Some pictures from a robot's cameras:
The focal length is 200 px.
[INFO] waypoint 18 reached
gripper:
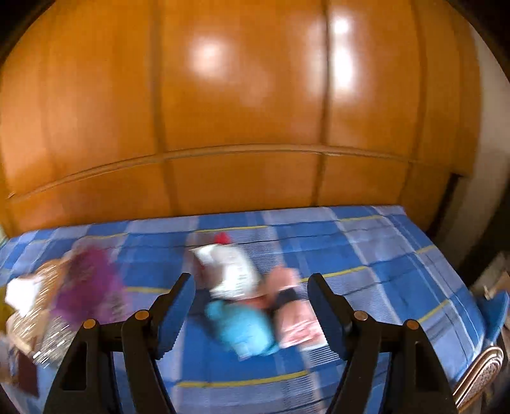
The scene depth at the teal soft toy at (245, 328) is 18 cm.
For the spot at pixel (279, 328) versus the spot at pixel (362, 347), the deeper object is the spot at pixel (279, 328).
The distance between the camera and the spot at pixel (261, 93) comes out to 35 cm.
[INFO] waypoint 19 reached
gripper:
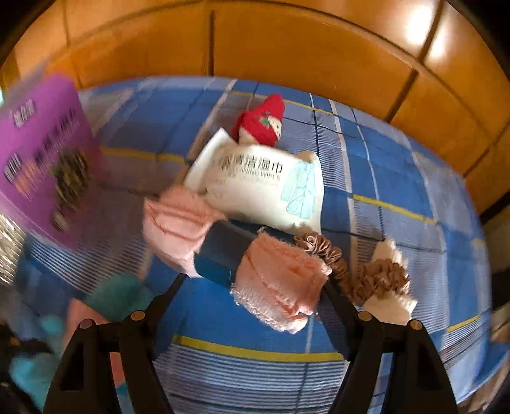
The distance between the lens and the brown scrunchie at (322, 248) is 13 cm.
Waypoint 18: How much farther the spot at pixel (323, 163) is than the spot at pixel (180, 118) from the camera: 11 cm.
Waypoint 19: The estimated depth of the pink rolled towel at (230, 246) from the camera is 10 cm.
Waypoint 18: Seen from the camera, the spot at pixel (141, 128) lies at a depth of 35 cm.
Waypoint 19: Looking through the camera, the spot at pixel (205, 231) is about 10 cm away.
